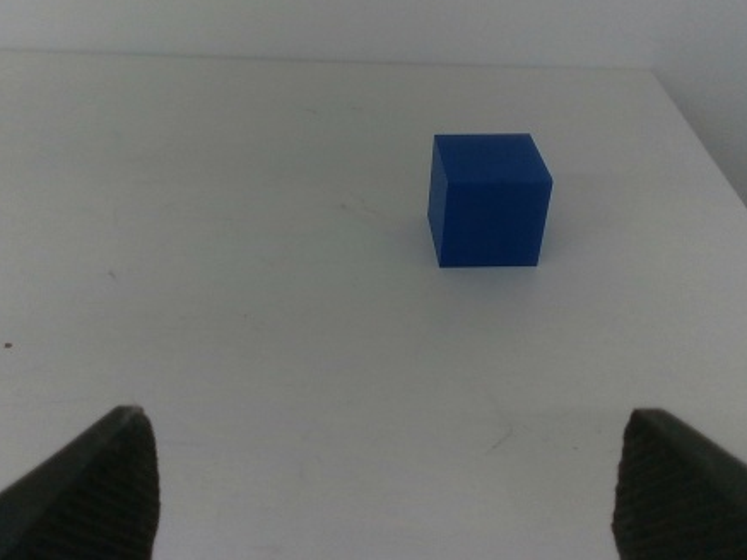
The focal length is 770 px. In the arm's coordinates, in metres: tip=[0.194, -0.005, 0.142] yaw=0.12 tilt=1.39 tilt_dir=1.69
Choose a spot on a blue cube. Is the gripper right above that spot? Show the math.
Blue cube: pixel (488, 200)
Spot straight below the gripper: below the image
Error right in the image: about 0.061 m
Error up in the image: about 0.252 m
Image right, in the arm's axes = (cos(yaw), sin(yaw)) = (cos(0.12), sin(0.12)) = (0.993, 0.120)
Image up, in the arm's axes = (-sin(yaw), cos(yaw)) = (-0.120, 0.993)
Move = error right * image right + error up * image up = 0.061 * (0.993, 0.120) + 0.252 * (-0.120, 0.993) = (0.030, 0.258) m
Goal = tip + move = (0.194, -0.005) + (0.030, 0.258) = (0.224, 0.253) m
Distance to move = sqrt(0.030^2 + 0.258^2) = 0.260 m
Lined up (within 0.02 m)? 0.260 >= 0.02, so no
